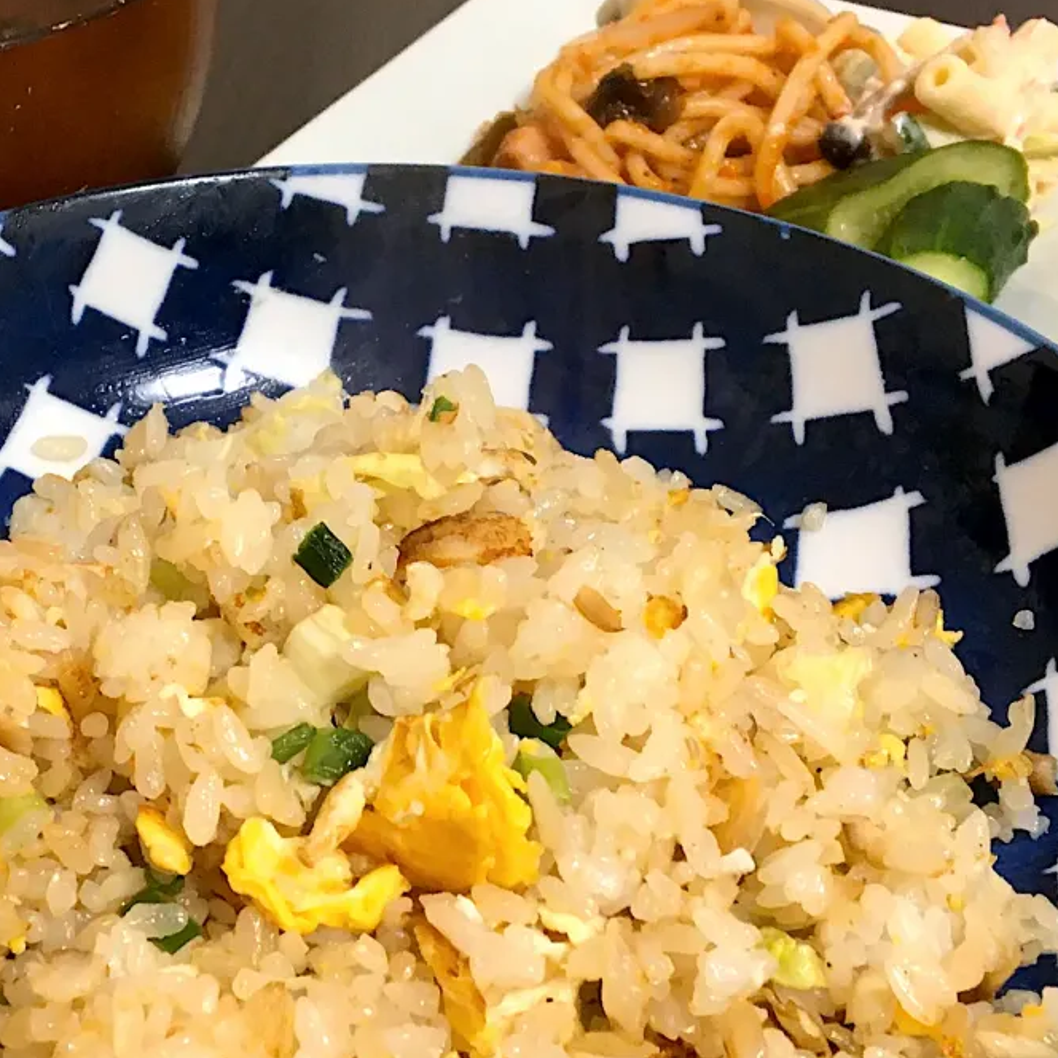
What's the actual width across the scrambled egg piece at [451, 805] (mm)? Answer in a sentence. The physical width of the scrambled egg piece at [451, 805] comes out to 24 millimeters.
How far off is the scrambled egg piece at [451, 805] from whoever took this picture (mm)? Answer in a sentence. The scrambled egg piece at [451, 805] is at a depth of 280 millimeters.
